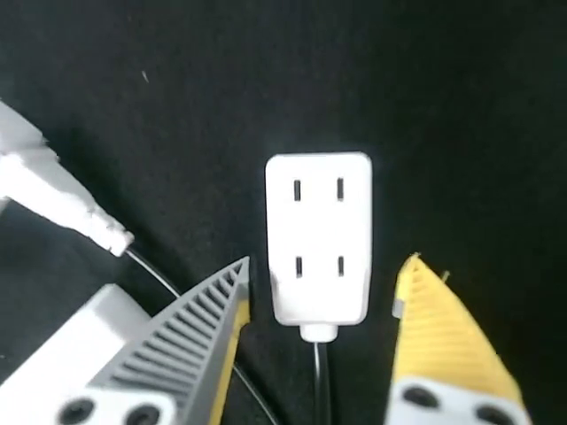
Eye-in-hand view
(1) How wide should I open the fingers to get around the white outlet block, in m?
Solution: 0.031
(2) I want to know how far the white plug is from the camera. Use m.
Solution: 0.117
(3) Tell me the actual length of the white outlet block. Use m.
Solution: 0.057
